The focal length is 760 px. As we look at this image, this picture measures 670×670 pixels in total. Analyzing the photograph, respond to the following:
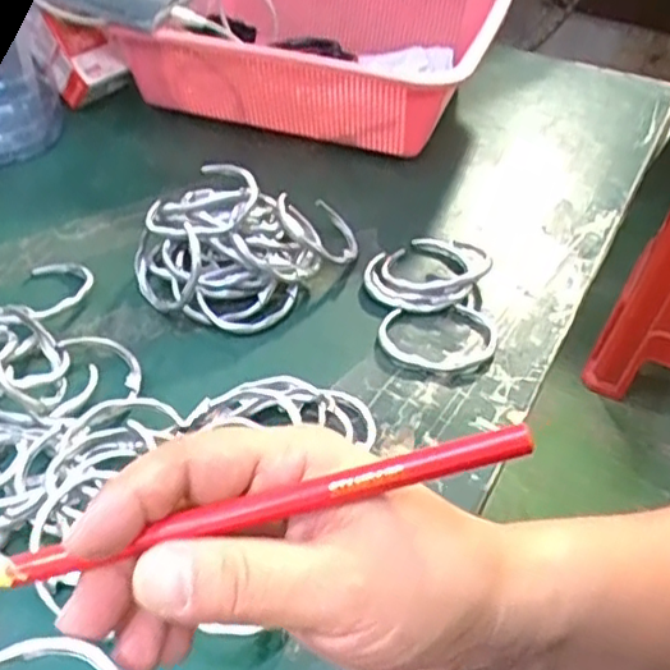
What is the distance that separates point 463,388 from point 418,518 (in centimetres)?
20.9

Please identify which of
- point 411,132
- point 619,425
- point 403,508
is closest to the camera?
point 403,508

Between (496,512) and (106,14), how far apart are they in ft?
2.901

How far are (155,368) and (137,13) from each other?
27.9 centimetres

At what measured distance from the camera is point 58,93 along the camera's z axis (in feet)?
1.975

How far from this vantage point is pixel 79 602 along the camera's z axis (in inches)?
8.43

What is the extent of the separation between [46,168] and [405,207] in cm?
27.6

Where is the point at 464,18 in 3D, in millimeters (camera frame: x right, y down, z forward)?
(106, -260, 630)

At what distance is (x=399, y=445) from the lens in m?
0.387

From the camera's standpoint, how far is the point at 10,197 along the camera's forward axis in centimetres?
54.8

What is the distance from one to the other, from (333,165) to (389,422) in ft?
0.802

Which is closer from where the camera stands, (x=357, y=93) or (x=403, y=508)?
(x=403, y=508)

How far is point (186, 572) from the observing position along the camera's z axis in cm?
19.6

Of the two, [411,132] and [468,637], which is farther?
[411,132]

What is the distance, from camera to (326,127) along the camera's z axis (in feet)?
1.858

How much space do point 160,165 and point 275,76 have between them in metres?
0.109

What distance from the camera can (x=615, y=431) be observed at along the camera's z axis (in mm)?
1367

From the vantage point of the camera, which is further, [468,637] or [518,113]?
[518,113]

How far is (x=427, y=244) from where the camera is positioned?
0.497m

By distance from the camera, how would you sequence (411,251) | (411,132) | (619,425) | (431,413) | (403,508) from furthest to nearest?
(619,425) > (411,132) > (411,251) > (431,413) > (403,508)

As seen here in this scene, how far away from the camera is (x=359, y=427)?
391 mm

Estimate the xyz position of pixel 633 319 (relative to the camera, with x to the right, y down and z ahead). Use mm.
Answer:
(525, -28, 1369)

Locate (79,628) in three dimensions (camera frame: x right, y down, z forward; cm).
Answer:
(-7.2, 8.2, 21.2)
